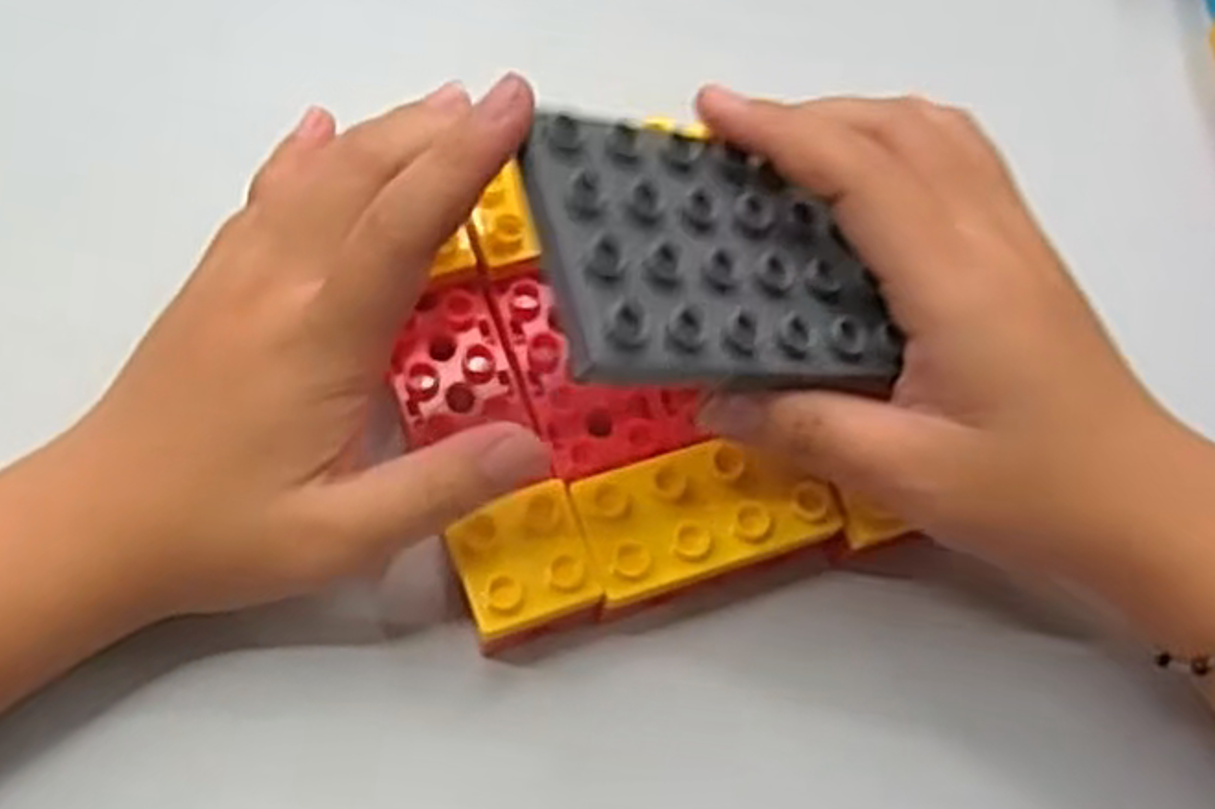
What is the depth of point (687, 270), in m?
0.29
